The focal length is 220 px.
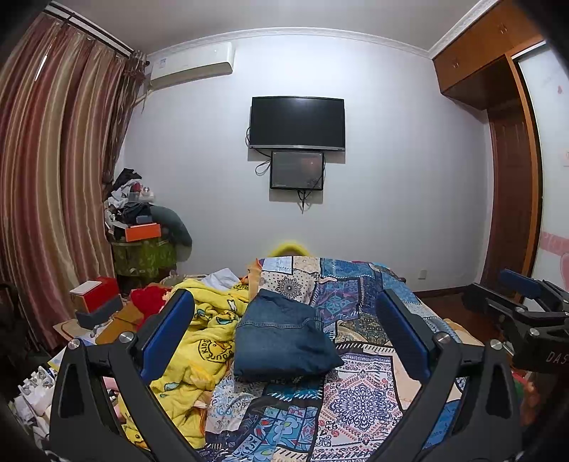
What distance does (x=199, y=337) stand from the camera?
498 mm

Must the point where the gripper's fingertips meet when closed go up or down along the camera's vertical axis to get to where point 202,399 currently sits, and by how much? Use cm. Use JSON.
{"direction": "down", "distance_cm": 32.8}

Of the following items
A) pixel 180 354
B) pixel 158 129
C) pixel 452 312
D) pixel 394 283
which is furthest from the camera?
pixel 158 129

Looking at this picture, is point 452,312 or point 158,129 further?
point 158,129

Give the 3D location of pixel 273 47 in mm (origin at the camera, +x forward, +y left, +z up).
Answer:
(1443, 107, 1619)

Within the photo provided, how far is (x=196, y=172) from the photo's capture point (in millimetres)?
1650

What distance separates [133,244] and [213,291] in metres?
1.023

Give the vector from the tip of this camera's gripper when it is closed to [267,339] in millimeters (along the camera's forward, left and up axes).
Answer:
(321, 42, -217)

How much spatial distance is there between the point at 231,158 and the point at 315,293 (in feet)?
4.140

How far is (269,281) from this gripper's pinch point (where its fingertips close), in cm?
68.1

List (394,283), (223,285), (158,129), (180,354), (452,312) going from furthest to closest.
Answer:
1. (158,129)
2. (452,312)
3. (223,285)
4. (394,283)
5. (180,354)

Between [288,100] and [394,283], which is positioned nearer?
[394,283]

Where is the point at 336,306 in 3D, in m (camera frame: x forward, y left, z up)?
(0.712, -0.178, -0.268)

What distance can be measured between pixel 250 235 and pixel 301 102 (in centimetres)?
111.9

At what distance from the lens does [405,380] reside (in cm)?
35.9

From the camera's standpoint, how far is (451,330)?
47.5 cm

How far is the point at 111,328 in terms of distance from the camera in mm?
507

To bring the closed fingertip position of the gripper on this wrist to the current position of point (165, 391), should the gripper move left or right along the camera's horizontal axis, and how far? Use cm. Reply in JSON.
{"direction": "left", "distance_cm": 25.8}

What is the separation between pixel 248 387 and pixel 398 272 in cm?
171.6

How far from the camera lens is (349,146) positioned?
1569 millimetres

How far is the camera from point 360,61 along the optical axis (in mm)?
1428

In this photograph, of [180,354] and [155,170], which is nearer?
[180,354]

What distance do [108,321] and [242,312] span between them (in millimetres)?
510

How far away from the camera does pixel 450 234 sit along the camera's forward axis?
1635 millimetres

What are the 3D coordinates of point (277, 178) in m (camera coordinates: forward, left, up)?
(1.570, 0.062, 0.369)

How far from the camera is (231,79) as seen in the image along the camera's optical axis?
4.968 feet

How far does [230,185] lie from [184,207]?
453 millimetres
